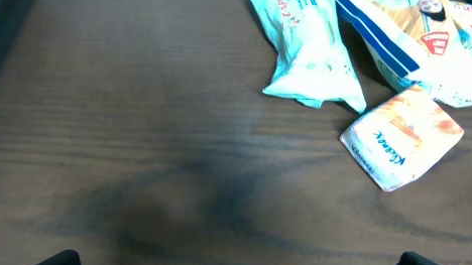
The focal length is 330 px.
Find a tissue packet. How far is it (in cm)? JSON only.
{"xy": [402, 137], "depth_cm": 23.5}
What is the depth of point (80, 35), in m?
0.27
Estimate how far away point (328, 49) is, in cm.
25.5
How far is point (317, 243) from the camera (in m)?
0.22
